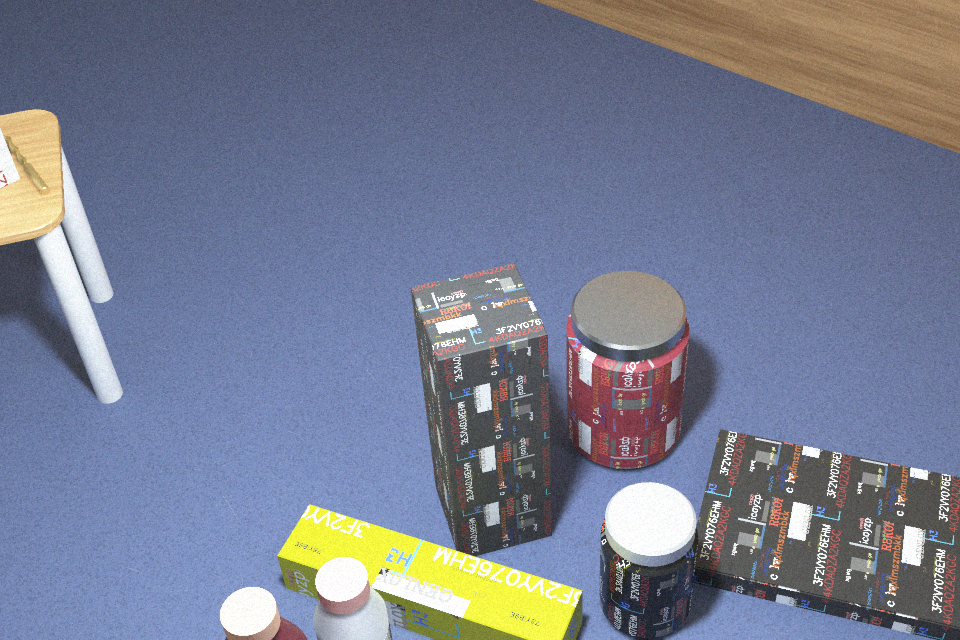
Operator: I'm trying to tell which is farther from the camera, the box @ column 486, row 407 or the spot at pixel column 710, row 481.
Robot: spot at pixel column 710, row 481
Operator: I'm trying to tell which is farther from the camera, the jar @ column 647, row 559 or the spot at pixel column 399, row 334.
Robot: spot at pixel column 399, row 334
Operator: I'm trying to tell which is farther from the camera, the spot at pixel column 897, row 374 or the spot at pixel column 640, row 365.
Robot: spot at pixel column 897, row 374
Operator: I'm trying to tell which is farther from the camera, the spot at pixel column 454, row 259 or the spot at pixel column 941, row 510.
Robot: spot at pixel column 454, row 259
Operator: From where this photo was taken, how far away is the spot at pixel column 834, row 544? Measure in mm. Leave out the unit.
Robot: 832
